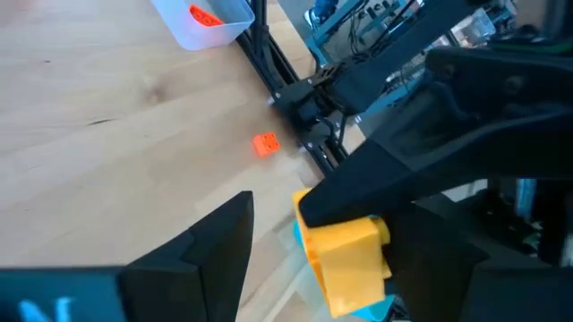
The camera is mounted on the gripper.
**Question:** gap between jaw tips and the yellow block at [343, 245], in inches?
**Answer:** 1.0 inches

